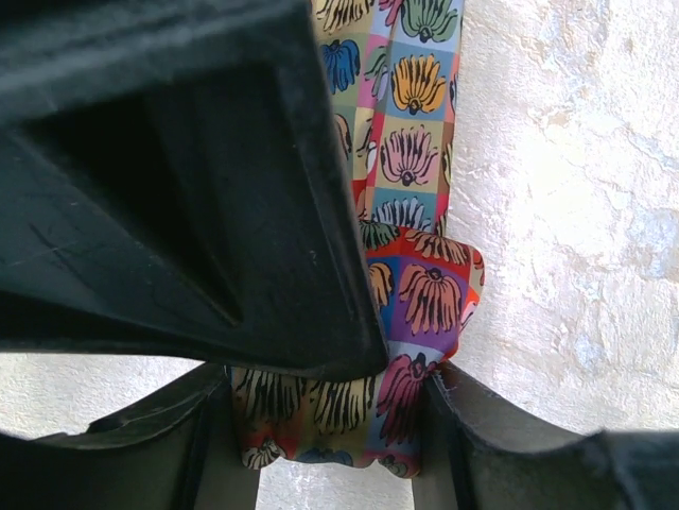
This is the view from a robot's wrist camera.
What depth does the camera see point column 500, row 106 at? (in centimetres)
15.1
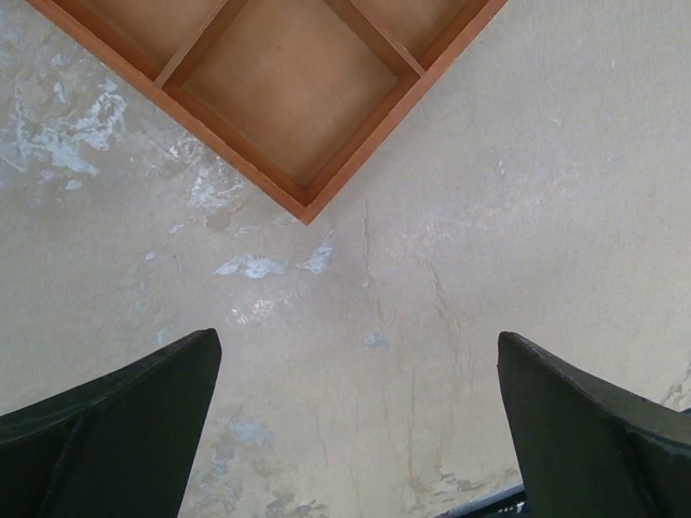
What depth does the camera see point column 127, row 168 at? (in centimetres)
25.8
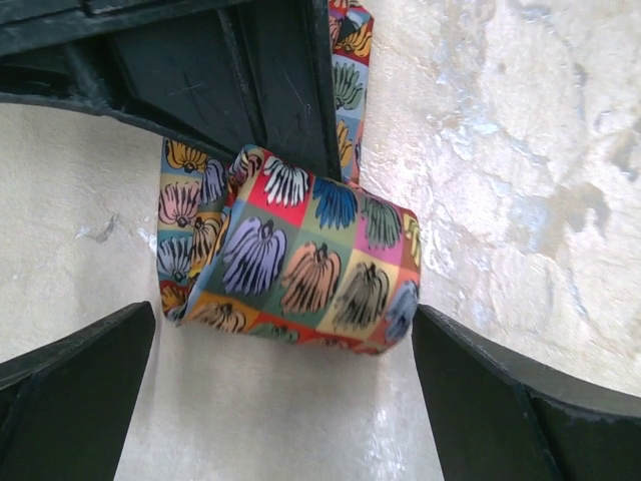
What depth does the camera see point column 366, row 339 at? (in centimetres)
12.6
